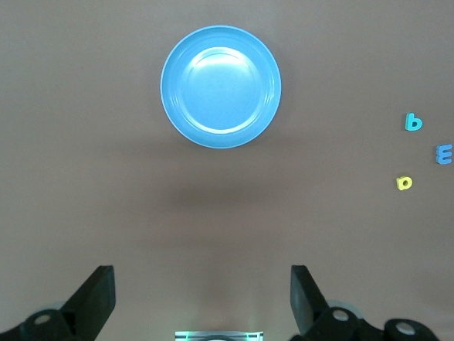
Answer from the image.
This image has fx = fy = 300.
Query: How far off is the blue plate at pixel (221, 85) from the hand's fingertips?
Result: 388 mm
